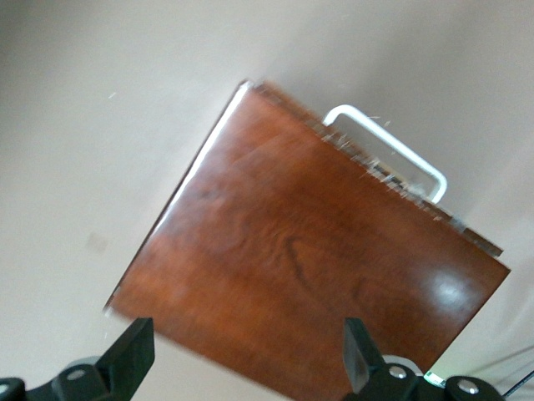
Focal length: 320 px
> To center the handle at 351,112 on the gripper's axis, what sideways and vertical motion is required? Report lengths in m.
0.136 meters to the right and 0.174 meters up
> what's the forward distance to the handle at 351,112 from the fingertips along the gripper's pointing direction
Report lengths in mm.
351 millimeters
